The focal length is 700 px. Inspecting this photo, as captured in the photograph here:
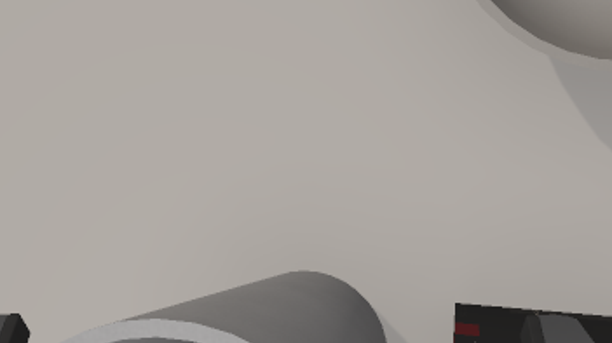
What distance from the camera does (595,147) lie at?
20.4 cm

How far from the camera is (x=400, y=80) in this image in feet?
0.709

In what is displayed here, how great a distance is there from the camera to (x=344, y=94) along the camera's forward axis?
220 mm

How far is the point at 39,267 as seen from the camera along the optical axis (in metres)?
0.244

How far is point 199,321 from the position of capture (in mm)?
116

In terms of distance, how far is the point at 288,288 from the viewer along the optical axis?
0.572 feet

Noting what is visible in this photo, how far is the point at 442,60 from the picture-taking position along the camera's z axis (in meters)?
0.213

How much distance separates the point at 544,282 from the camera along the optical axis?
0.209m
